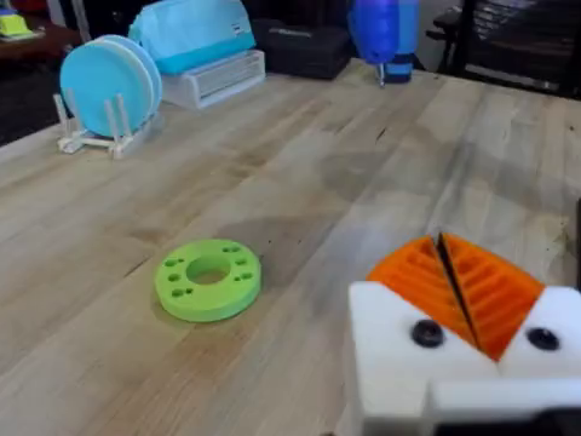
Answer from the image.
### Depth to the green holed disc located at (208,273), please.
The photo places the green holed disc located at (208,273) at a depth of 41cm.

### Does the green holed disc located at (208,273) measure wider than 20cm across? Reply YES or NO.
NO

